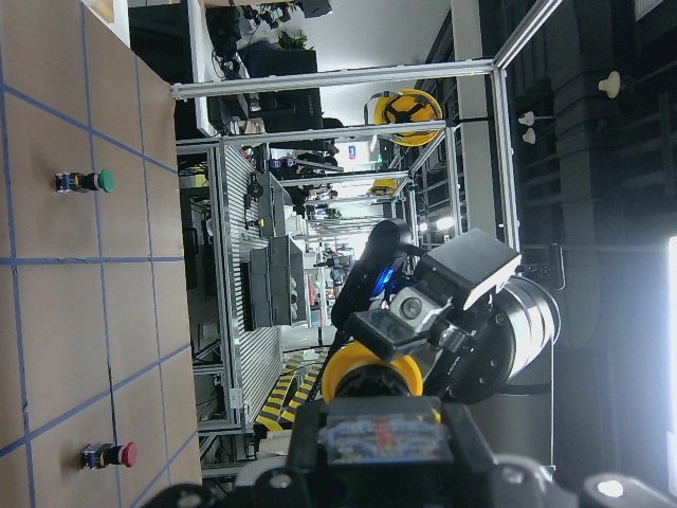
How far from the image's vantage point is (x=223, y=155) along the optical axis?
2.075 m

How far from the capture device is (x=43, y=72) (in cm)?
76.3

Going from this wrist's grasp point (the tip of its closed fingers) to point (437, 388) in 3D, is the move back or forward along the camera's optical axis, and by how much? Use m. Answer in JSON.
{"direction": "forward", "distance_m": 0.140}

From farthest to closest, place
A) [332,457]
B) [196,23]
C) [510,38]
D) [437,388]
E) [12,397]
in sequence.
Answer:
[196,23], [510,38], [12,397], [437,388], [332,457]

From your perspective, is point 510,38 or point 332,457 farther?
point 510,38

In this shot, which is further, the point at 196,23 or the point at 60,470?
the point at 196,23

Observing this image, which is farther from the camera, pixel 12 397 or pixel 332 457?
pixel 12 397

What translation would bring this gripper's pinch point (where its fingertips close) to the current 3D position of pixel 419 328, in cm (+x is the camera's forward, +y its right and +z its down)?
(6.5, 2.3, -2.4)

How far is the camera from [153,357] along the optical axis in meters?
1.108

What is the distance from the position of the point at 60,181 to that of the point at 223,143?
1.341 m

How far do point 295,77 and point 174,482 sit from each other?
1109 millimetres

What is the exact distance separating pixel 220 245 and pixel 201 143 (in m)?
0.433

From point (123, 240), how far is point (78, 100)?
28.0cm

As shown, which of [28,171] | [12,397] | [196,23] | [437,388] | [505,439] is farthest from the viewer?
[196,23]

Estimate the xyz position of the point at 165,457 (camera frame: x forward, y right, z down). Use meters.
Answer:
(1.126, -0.404, 0.463)

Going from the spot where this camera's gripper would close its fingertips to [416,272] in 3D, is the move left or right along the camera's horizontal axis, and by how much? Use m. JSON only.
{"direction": "right", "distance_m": 0.025}

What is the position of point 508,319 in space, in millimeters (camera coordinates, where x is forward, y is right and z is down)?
(301, 102, 39)

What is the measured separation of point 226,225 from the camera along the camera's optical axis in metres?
2.050

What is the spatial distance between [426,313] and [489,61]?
1383 mm

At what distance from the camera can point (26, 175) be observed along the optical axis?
0.701 m

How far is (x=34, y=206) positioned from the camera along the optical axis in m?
0.712

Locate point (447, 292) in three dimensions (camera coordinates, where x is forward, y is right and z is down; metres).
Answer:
(0.233, 0.051, 0.017)

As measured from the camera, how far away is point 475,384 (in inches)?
12.48

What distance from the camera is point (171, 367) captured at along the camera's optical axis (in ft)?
3.990

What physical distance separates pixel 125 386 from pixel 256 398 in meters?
1.376

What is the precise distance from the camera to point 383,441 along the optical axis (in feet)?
0.421

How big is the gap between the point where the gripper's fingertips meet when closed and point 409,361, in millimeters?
88
